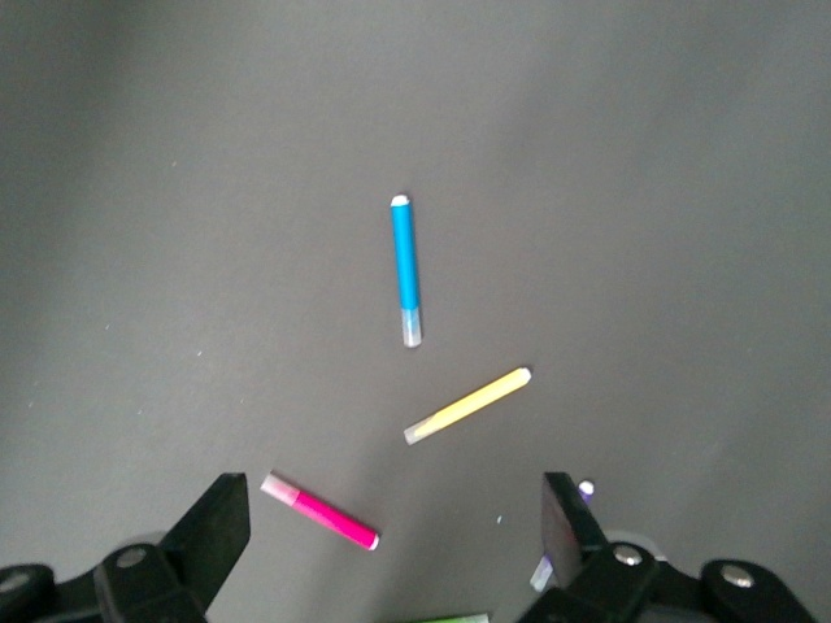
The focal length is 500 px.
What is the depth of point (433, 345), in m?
0.471
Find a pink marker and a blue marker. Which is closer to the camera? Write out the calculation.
Pink marker: at (307, 505), depth ≈ 50.1 cm
Blue marker: at (403, 214), depth ≈ 42.9 cm
Depths: 42.9 < 50.1
Closer: blue marker
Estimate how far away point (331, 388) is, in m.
0.476
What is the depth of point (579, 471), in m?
0.517
